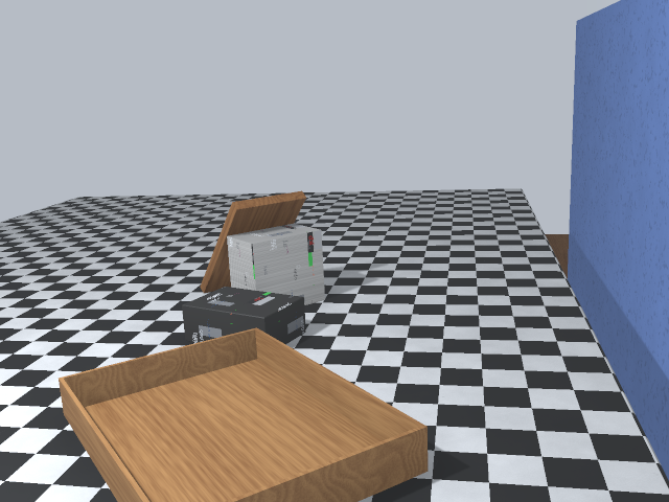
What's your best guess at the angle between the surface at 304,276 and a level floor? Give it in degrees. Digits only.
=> 90
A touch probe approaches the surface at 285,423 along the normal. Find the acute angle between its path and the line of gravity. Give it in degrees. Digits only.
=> 0
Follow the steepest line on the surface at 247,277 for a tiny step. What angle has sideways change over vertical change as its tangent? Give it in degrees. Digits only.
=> 0
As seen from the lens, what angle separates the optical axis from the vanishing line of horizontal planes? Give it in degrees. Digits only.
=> 14
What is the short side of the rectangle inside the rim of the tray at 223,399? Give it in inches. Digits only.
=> 7
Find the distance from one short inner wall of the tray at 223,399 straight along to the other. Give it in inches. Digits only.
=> 10
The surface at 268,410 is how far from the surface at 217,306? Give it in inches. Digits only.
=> 7
